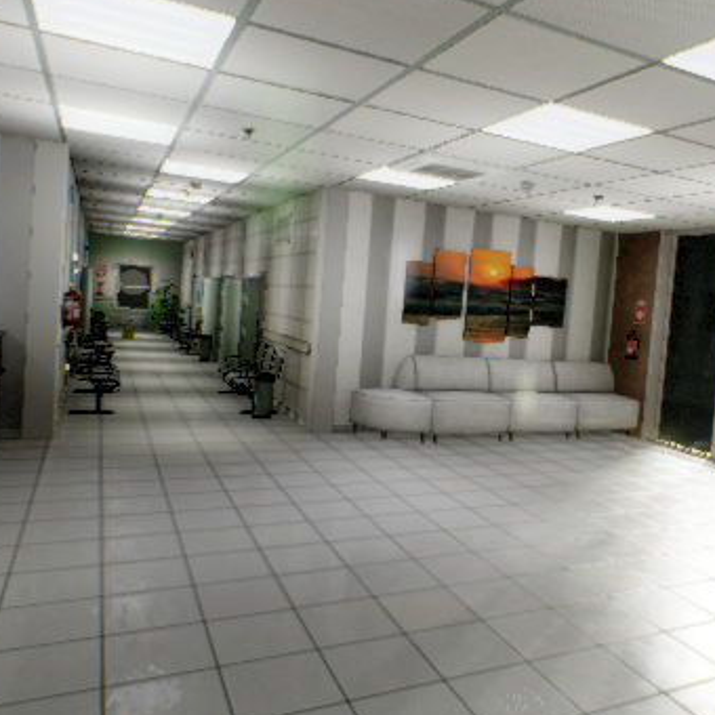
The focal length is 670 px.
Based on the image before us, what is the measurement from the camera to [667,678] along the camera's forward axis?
337 cm

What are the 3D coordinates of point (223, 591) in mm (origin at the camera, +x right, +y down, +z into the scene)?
(-775, 1438, 4388)

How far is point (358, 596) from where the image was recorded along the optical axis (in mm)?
4339

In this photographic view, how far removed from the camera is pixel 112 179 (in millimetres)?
10616

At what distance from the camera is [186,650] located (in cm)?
369

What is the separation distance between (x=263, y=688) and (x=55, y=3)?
12.0 feet

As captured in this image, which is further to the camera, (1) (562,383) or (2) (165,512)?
(1) (562,383)

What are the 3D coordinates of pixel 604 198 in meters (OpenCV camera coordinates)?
(2.97, -1.90, 7.61)

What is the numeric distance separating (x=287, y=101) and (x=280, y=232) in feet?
21.1

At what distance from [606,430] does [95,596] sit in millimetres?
7812

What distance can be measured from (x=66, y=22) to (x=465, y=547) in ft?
14.2

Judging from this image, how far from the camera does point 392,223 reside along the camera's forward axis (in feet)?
30.8

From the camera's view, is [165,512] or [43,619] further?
[165,512]

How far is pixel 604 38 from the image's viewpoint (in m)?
3.22

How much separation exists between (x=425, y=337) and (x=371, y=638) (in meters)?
6.29

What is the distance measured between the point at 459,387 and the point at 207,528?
5.03m

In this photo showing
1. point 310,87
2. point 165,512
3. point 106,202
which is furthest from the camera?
point 106,202

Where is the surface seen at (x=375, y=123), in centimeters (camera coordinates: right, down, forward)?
(18, -191, 546)

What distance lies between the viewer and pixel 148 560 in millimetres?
4866

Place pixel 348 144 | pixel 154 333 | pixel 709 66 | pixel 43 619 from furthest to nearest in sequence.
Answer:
pixel 154 333
pixel 348 144
pixel 43 619
pixel 709 66

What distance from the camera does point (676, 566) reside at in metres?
4.89

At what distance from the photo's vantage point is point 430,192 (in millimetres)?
8574

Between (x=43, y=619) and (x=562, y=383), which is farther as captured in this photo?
(x=562, y=383)
